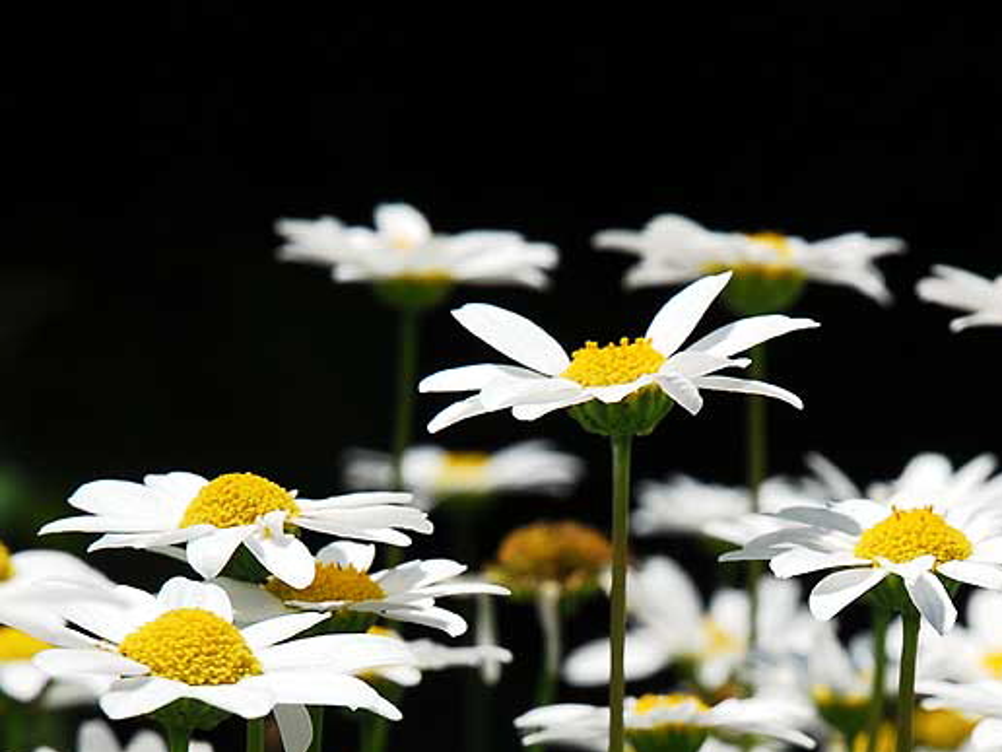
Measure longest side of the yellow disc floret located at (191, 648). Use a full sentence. The longest side of the yellow disc floret located at (191, 648) is approximately 1.4 centimeters.
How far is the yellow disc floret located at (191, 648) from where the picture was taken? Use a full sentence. Relative to the camera, the yellow disc floret located at (191, 648) sits at a depth of 30.8 centimeters.
